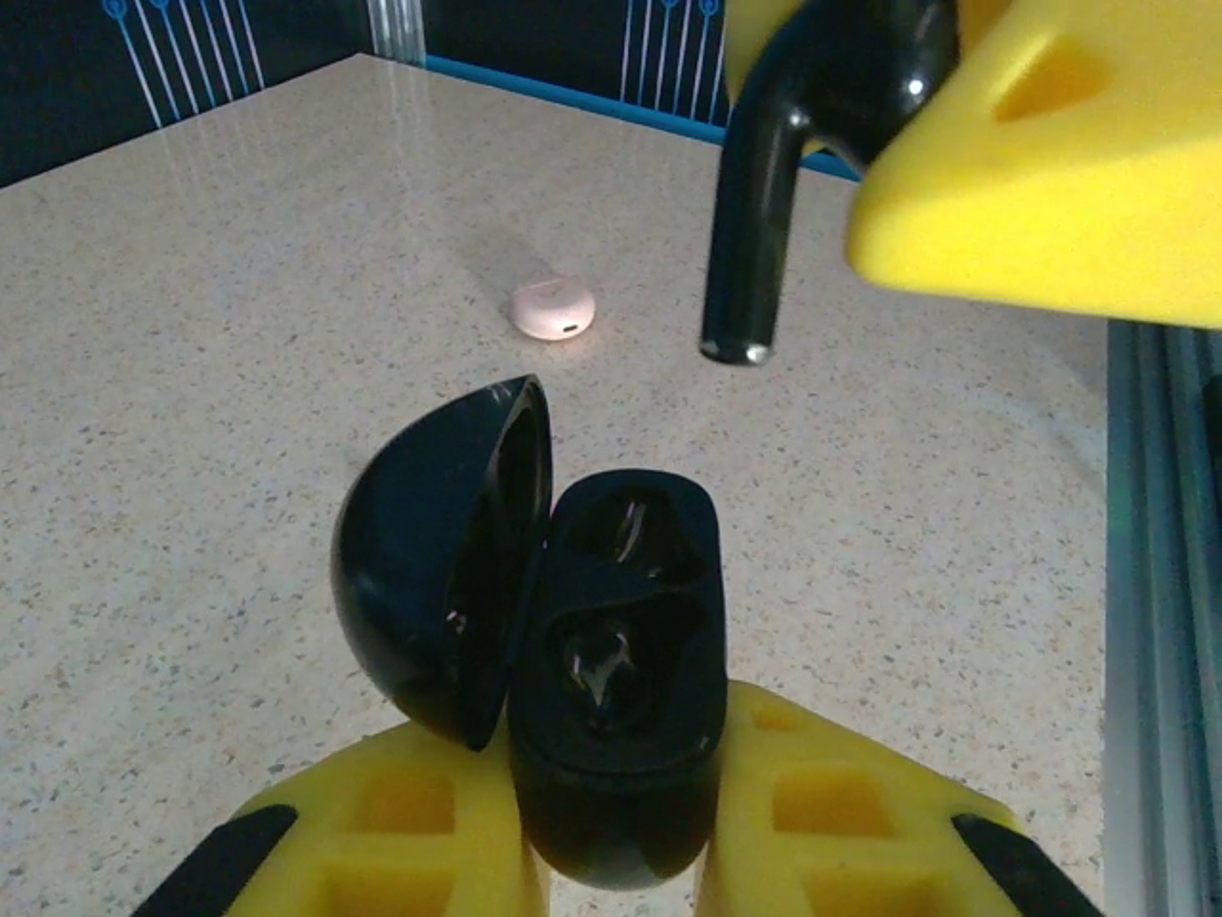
The black charging case: how wide?
1: 6.5 centimetres
2: 9.8 centimetres
3: 4.3 centimetres

3: 4.3 centimetres

Measure how far the black charging case near (482, 597) and the lid near (443, 520) are from each other. Give it in cm.

0.9 centimetres

Give me the depth of the black charging case.
1: 6.8 centimetres
2: 3.2 centimetres
3: 14.5 centimetres
4: 30.8 centimetres

1: 6.8 centimetres

Tell me the distance from the viewpoint to the lid near (443, 520).
1: 4.1 centimetres
2: 6.5 centimetres
3: 10.3 centimetres

2: 6.5 centimetres

